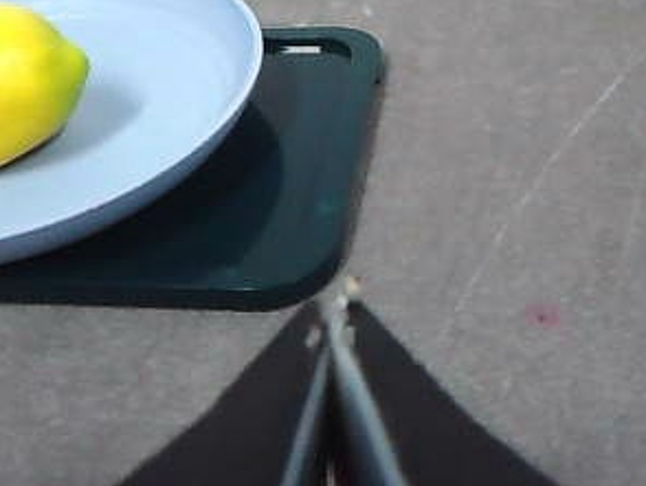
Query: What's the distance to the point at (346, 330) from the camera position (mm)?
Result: Somewhere near 119mm.
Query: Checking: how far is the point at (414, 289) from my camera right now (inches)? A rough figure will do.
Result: The point at (414, 289) sits about 12in away.
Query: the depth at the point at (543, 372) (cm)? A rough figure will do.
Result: Its depth is about 27cm.
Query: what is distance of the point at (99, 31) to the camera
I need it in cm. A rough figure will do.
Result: The camera is 42cm from the point at (99, 31).
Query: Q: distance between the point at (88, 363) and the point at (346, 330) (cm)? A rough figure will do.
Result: Around 19cm, point to point.
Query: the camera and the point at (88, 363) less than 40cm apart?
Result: Yes.
